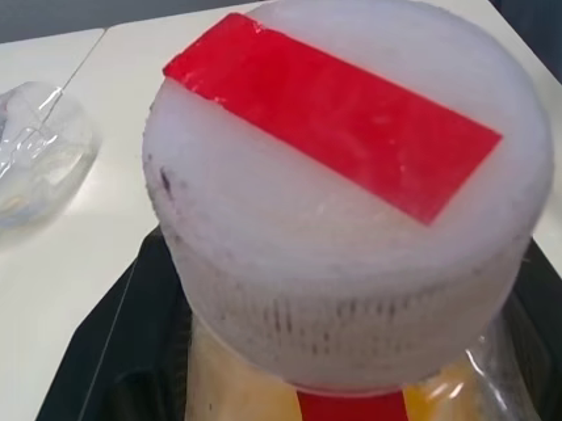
pixel 96,182 vs pixel 537,319, which is further away pixel 96,182
Estimate depth: pixel 401,62. 59mm
What's the front-to-back distance from pixel 205,276 to pixel 24,144, relative to the camera? 248mm
How far is it from pixel 24,144 over to pixel 205,276? 291mm
